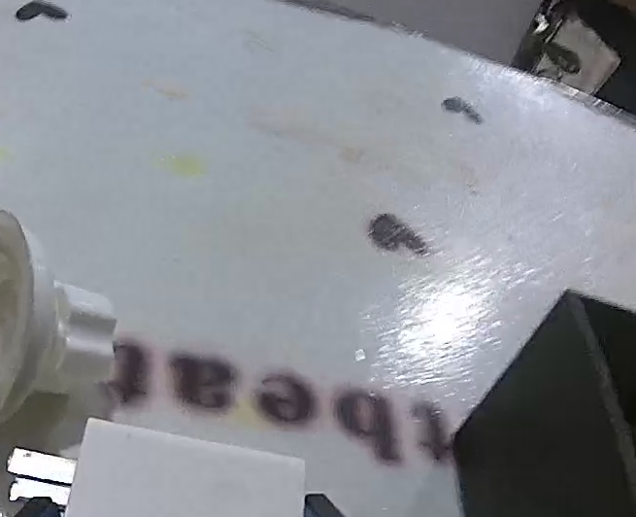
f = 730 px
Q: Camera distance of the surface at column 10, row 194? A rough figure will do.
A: 240 millimeters
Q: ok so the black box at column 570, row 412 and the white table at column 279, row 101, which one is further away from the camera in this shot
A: The white table
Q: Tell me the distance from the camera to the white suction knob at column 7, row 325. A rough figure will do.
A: 162 millimeters
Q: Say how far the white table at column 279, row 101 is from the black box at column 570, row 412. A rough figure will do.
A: 235 millimeters
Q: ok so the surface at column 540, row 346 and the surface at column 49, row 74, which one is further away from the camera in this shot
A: The surface at column 49, row 74
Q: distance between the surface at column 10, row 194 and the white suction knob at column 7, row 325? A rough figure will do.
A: 93 millimeters
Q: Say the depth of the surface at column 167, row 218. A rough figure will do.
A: 260 millimeters
